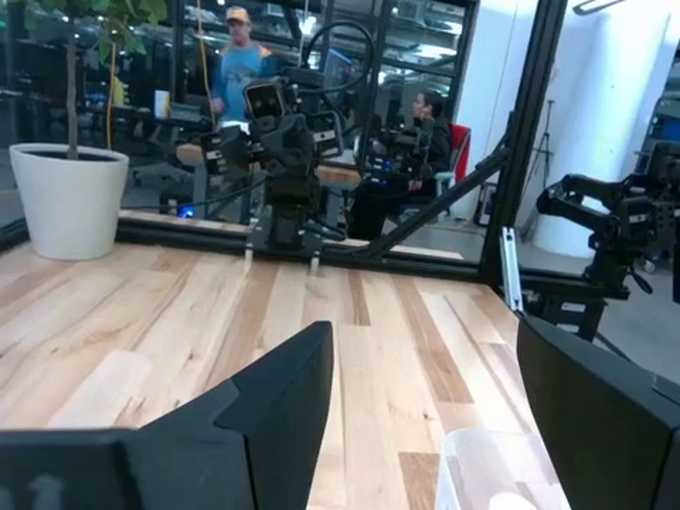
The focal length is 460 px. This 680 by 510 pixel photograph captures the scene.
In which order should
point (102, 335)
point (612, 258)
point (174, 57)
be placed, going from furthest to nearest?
point (174, 57)
point (612, 258)
point (102, 335)

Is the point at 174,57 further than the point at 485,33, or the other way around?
the point at 485,33

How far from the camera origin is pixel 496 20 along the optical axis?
3.711 m

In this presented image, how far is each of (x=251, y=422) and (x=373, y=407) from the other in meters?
0.378

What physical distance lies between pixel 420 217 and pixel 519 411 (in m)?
0.397

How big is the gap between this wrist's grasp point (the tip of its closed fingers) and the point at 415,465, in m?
0.286

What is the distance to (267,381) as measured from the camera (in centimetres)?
7.4

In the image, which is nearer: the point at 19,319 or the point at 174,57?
the point at 19,319

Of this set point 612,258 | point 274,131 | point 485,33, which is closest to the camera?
point 274,131

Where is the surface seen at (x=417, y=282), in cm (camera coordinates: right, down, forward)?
(13.0, 4.6, 75.8)

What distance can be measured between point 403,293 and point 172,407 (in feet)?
1.299

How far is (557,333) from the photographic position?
9.0cm

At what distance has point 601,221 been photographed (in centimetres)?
74.3

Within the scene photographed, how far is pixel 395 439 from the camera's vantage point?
0.379 meters

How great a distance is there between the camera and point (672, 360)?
217.4 cm

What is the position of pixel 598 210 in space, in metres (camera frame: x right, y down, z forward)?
(0.480, -0.083, 0.809)

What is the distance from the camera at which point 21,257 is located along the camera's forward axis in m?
0.648

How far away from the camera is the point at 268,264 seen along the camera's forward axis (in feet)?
2.446

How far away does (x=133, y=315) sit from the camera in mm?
532

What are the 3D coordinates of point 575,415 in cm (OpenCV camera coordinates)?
(4.1, 2.8, 7.5)

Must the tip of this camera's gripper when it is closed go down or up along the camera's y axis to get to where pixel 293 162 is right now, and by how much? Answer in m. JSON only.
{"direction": "up", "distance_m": 0.134}

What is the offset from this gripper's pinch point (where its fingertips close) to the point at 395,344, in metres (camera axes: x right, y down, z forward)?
(0.047, 0.086, 0.431)

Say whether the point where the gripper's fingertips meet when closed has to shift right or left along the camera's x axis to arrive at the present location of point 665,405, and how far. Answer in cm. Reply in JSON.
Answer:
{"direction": "right", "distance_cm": 2.5}

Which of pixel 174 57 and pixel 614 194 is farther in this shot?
pixel 174 57

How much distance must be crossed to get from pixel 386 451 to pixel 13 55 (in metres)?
4.331

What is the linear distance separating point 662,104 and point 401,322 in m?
4.411

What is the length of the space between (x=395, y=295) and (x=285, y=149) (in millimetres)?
273
